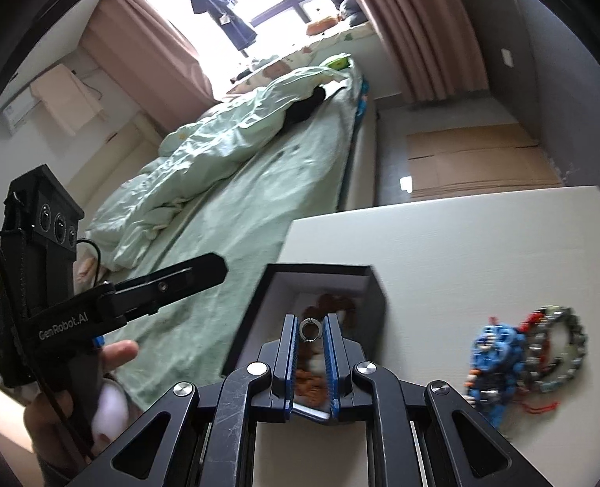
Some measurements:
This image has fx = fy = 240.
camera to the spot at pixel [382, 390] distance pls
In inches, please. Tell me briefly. In this image, the depth of the spot at pixel [382, 390] is roughly 2.5 in.
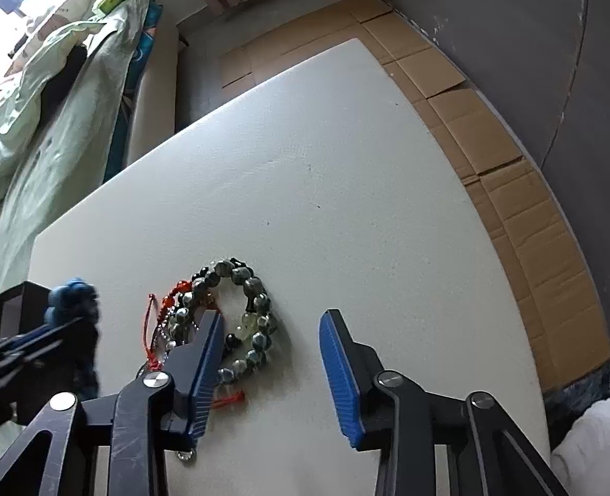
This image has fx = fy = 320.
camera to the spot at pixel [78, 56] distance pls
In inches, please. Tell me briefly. In this image, the depth of the spot at pixel [78, 56] is roughly 21.4 in.
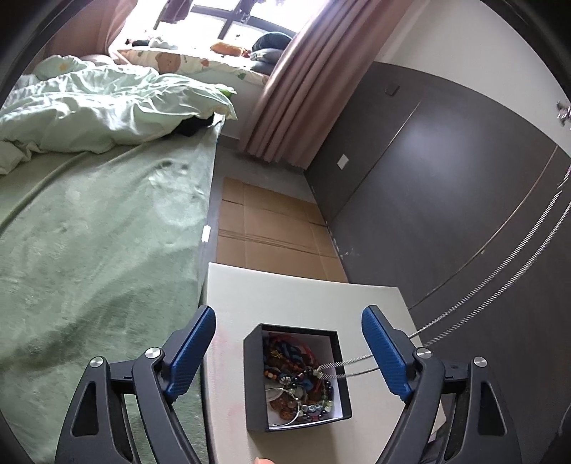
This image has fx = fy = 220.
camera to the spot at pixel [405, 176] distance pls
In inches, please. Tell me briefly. In this image, the depth of the spot at pixel [405, 176] is roughly 35.3 in.
